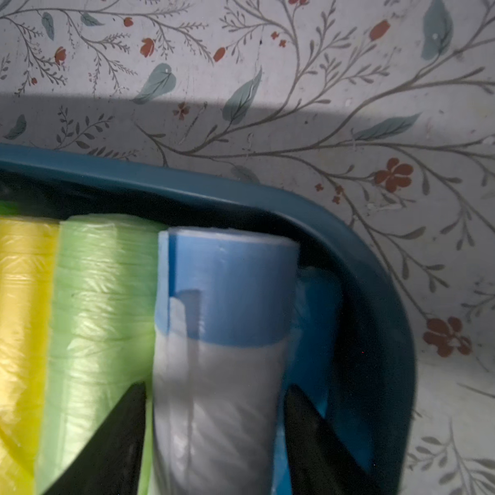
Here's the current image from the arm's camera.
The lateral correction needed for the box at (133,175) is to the left.
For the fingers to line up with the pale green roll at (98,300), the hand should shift 1.6 inches to the left.
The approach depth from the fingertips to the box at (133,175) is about 1.5 inches.
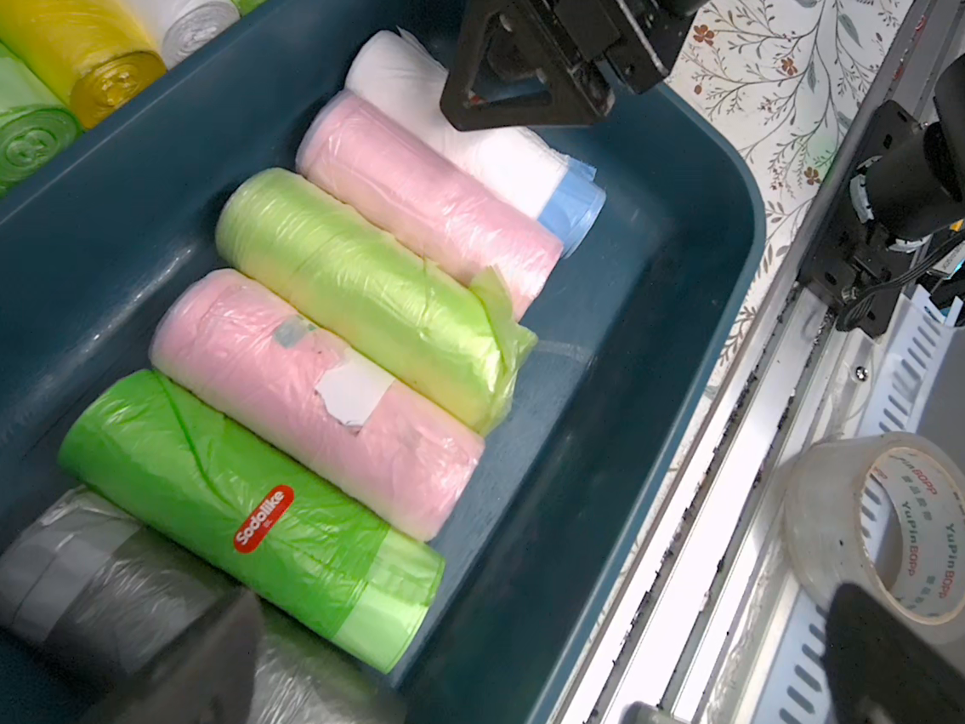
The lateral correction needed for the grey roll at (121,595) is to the left.
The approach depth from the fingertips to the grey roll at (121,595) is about 2.7 inches.
